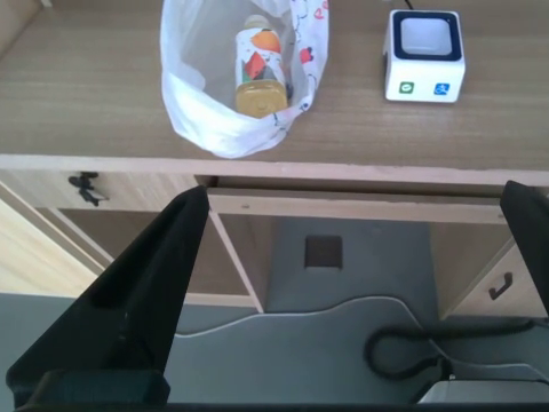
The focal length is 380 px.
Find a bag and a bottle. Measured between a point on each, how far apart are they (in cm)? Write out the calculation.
Bag: pixel (201, 23), depth ≈ 51.4 cm
Bottle: pixel (261, 73), depth ≈ 45.0 cm
Gap in the image plane ≈ 13.0 cm
Depth gap = 51.4 − 45.0 = 6.4 cm
Total distance = √(gap in the image plane² + depth gap²) = √(13.0² + 6.4²) = 14.5 cm
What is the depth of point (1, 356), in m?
1.044
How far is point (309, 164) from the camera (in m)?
0.457
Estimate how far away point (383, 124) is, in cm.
49.2
